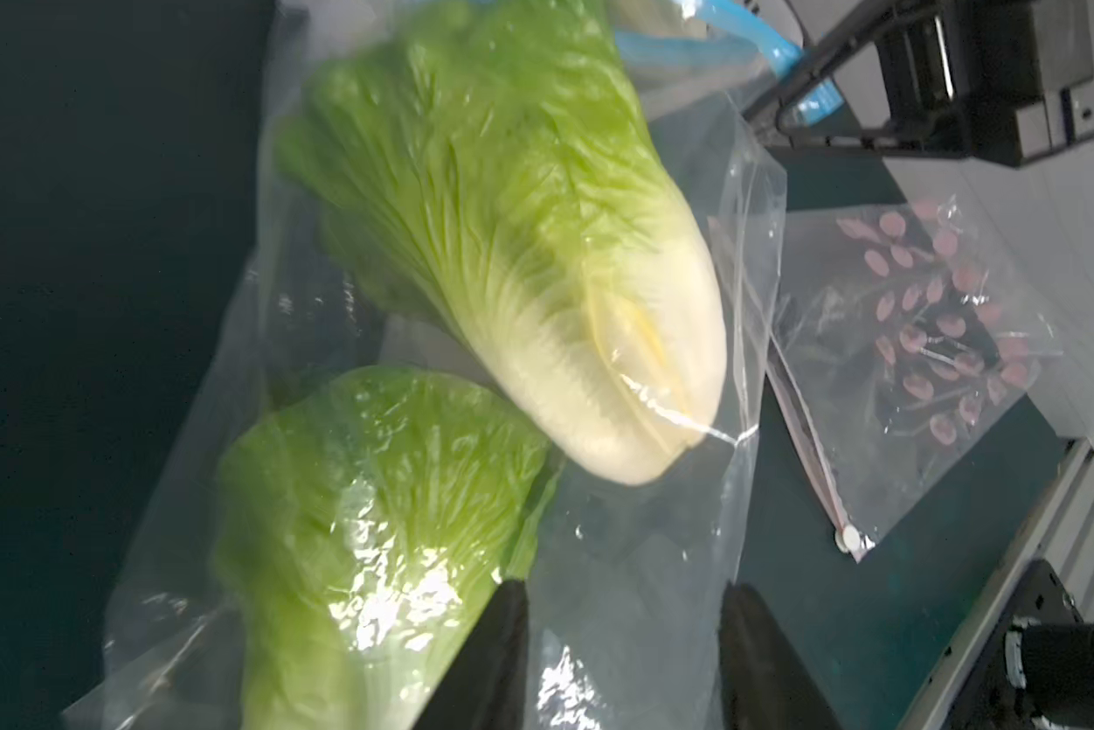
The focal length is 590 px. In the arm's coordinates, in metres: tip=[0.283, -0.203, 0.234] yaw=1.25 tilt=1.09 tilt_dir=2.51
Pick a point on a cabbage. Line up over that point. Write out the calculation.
Cabbage: pixel (388, 488)
Going straight down, the gripper lands at: (377, 648)
Gap right in the image ≈ -0.030 m
Gap up in the image ≈ 0.030 m
Image right, in the arm's axes = (cos(yaw), sin(yaw)) = (cos(1.25), sin(1.25)) = (0.315, 0.949)
Image up, in the arm's axes = (-sin(yaw), cos(yaw)) = (-0.949, 0.315)
Move = gap right × image right + gap up × image up = -0.030 × (0.315, 0.949) + 0.030 × (-0.949, 0.315) = (-0.038, -0.019) m
New position = tip + move = (0.283, -0.203) + (-0.038, -0.019) = (0.245, -0.222) m
Distance to move = √((-0.038)² + (-0.019)²) = 0.042 m
Lined up to begin with (within 0.02 m)? 0.042 ≥ 0.02, so no
